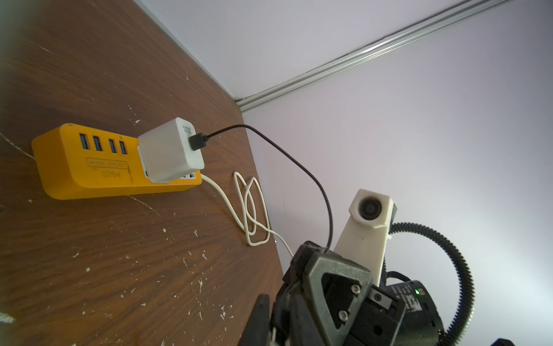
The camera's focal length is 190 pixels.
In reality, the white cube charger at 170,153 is 5.4 cm wide.
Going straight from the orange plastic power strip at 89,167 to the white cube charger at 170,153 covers 6.1 cm.
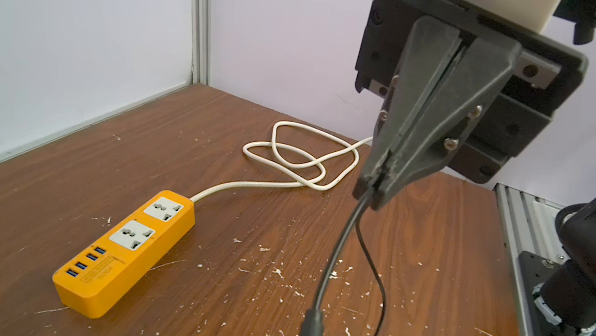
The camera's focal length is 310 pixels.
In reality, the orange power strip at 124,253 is 5.7 cm wide.
